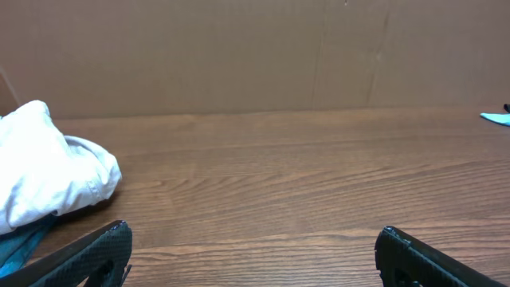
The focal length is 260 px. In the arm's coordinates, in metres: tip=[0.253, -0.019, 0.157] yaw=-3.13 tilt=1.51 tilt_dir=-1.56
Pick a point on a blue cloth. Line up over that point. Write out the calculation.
Blue cloth: at (20, 241)
Where the gripper would land: below the image
Offset right in the image ≈ -0.244 m
Offset up in the image ≈ 0.117 m
Image right, in the arm's axes = (cos(yaw), sin(yaw)) = (cos(-3.13), sin(-3.13)) = (-1.000, -0.012)
Image up, in the arm's axes = (-sin(yaw), cos(yaw)) = (0.012, -1.000)
Move = offset right × image right + offset up × image up = -0.244 × (-1.000, -0.012) + 0.117 × (0.012, -1.000) = (0.245, -0.114) m
Target = tip + move = (0.253, -0.019) + (0.245, -0.114) = (0.498, -0.133) m
Distance to move = √(0.245² + (-0.114)²) = 0.270 m
Already lined up (within 0.02 m)? 0.270 ≥ 0.02, so no
